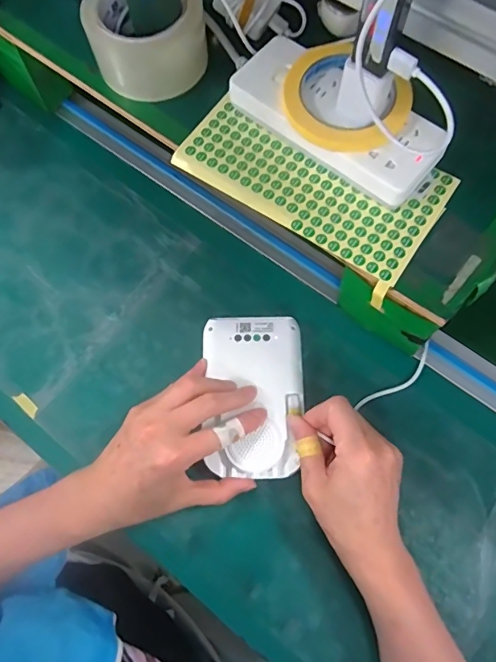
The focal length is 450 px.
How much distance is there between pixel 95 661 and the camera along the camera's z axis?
0.306 meters

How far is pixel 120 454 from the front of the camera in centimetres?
36.7

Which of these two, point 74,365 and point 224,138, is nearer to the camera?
point 224,138

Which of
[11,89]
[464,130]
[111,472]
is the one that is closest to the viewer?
[111,472]

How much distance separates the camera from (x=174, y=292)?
1.590ft

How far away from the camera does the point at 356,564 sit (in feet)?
1.149

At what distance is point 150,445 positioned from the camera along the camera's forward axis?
0.356m

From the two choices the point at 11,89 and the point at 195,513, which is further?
the point at 11,89

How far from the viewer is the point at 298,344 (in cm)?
44.1

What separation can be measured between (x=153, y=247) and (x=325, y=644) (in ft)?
1.360

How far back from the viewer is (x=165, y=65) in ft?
1.355

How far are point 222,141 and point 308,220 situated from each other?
0.111m

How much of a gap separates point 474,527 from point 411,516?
0.054 meters

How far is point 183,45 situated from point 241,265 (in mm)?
205

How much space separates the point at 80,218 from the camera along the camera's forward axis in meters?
0.512

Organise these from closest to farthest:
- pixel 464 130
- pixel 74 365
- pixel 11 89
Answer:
pixel 464 130, pixel 74 365, pixel 11 89

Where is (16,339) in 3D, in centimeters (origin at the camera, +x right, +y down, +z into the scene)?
(-23.7, 0.9, 46.5)

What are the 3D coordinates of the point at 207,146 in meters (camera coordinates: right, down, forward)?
(-0.036, -0.165, 0.413)

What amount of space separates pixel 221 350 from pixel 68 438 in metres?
0.166

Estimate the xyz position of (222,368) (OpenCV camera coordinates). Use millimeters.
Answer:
(-24, 35, 429)

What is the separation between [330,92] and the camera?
0.393 metres

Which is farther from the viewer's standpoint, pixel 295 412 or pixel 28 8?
pixel 28 8

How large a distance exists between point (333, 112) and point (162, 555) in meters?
0.410
